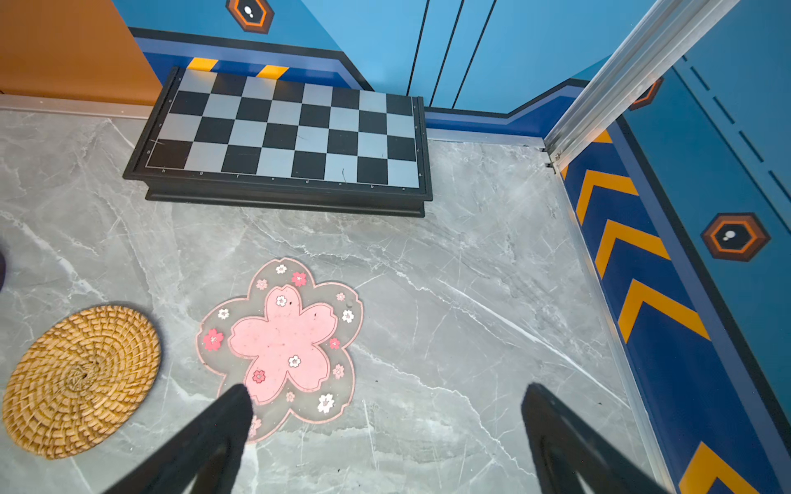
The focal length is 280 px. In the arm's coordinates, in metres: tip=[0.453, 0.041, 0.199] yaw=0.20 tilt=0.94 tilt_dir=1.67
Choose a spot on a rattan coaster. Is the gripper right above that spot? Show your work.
Rattan coaster: pixel (81, 381)
Going straight down, the gripper lands at: (357, 391)
Offset right in the picture ≈ -0.229 m
Offset up in the picture ≈ 0.010 m
Picture right, in the arm's axes = (cos(yaw), sin(yaw)) = (cos(0.20), sin(0.20)) = (0.980, 0.199)
Picture up, in the arm's axes = (-sin(yaw), cos(yaw)) = (-0.199, 0.980)
Move = offset right × picture right + offset up × picture up = -0.229 × (0.980, 0.199) + 0.010 × (-0.199, 0.980) = (-0.226, -0.036) m
New position = tip + move = (0.453, 0.041) + (-0.226, -0.036) = (0.227, 0.005) m
Length of the move = √((-0.226)² + (-0.036)²) = 0.229 m
Lined up (within 0.02 m)? 0.229 ≥ 0.02, so no
